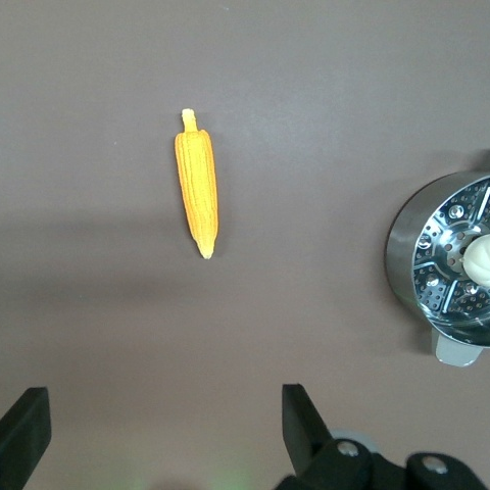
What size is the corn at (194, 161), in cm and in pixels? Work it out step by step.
Real size ≈ 20.8 cm
Opposite edges: (187, 108), (209, 258)
Size in the image = √((209 - 187)² + (258 - 108)²) = 152 px
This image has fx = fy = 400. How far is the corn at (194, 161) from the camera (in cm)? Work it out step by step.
Distance = focal length · real size / size in the image = 400 · 20.8 / 152 = 54.7 cm
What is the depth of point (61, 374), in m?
0.644
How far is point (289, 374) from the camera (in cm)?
62.9
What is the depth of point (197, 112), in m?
0.553
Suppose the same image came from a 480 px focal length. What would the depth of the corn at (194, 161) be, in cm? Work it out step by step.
Distance = focal length · real size / size in the image = 480 · 20.8 / 152 = 65.7 cm
